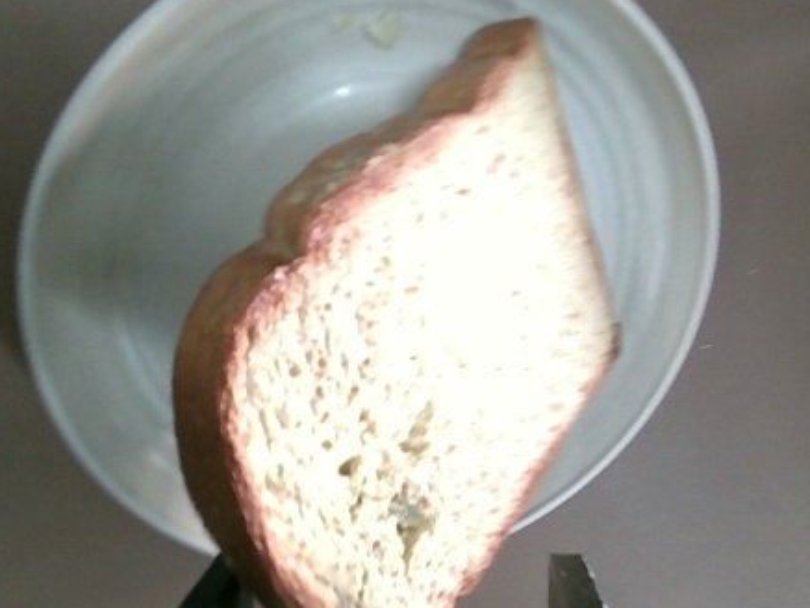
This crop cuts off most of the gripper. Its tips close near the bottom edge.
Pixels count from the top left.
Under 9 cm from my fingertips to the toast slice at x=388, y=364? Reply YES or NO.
YES
